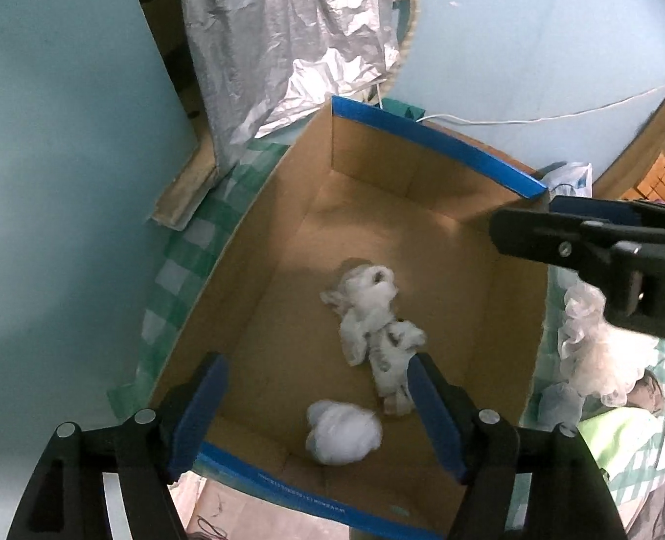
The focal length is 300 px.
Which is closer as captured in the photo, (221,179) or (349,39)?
(221,179)

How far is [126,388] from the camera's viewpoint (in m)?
0.24

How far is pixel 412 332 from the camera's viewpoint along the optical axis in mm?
242

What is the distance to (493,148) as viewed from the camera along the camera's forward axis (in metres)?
1.20

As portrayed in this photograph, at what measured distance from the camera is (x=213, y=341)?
215mm

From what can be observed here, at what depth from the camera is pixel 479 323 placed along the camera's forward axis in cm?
27.9

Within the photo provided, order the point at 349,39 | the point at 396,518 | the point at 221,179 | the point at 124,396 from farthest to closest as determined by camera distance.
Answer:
the point at 349,39 > the point at 221,179 > the point at 124,396 > the point at 396,518

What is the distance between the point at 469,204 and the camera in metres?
0.29

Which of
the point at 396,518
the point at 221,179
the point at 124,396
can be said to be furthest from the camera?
the point at 221,179

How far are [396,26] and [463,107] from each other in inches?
17.92

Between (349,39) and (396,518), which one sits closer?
(396,518)

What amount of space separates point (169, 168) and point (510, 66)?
120.5 cm

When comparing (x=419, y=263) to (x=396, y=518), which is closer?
(x=396, y=518)

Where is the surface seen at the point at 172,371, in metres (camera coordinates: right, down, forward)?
(-0.102, 0.066, 0.166)

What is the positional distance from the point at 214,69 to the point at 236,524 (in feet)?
3.87

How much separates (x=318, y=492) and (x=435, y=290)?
0.708 feet

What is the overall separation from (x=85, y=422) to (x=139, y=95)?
1.180ft

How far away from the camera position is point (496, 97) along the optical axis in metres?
0.95

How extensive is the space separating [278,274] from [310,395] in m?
0.12

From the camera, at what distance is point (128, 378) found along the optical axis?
0.868ft

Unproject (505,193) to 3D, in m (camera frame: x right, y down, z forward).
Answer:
(0.168, -0.074, 0.249)

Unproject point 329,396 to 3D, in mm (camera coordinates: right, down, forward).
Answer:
(-2, 114, 254)

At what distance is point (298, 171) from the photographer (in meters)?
0.25
